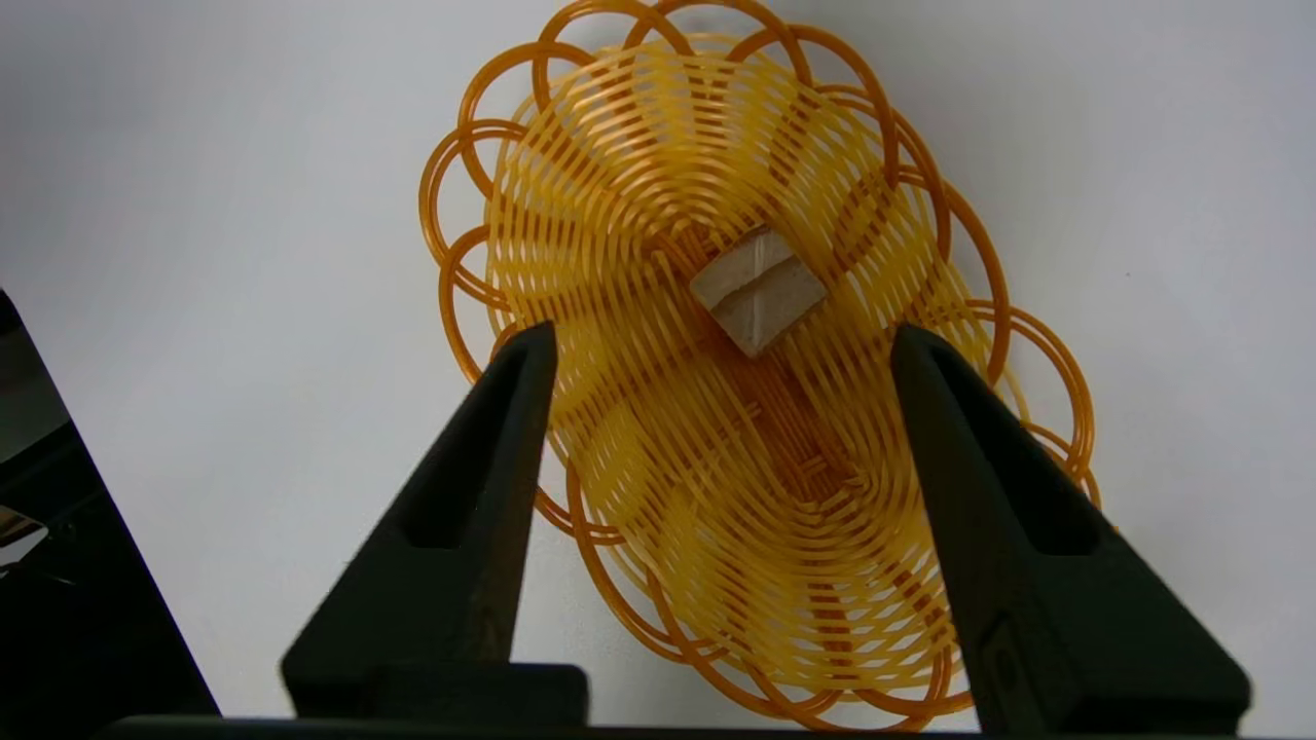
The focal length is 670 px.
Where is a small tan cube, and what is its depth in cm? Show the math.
Location: (760, 292)
Edge pixels: (718, 322), (796, 257)
Apparent size = sqrt((796 - 718)^2 + (322 - 257)^2) = 102 px
Physical size ≈ 2.7 cm
Depth = focal length * physical size / apparent size = 670 * 2.7 / 102 = 17.7 cm
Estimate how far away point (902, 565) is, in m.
0.17
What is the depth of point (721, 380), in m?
0.19
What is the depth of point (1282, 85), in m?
0.21
